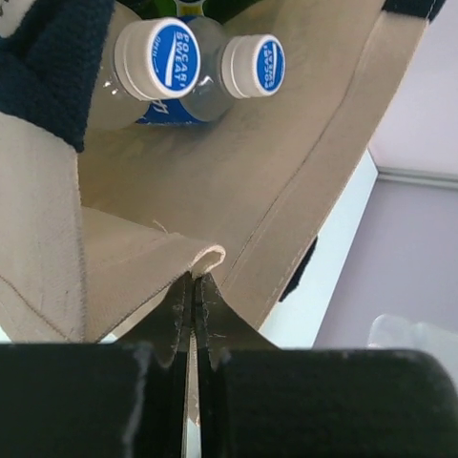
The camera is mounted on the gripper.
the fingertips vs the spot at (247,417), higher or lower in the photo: higher
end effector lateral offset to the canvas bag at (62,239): 0.03 meters to the left
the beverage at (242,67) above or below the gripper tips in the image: above
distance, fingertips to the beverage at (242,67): 0.11 meters
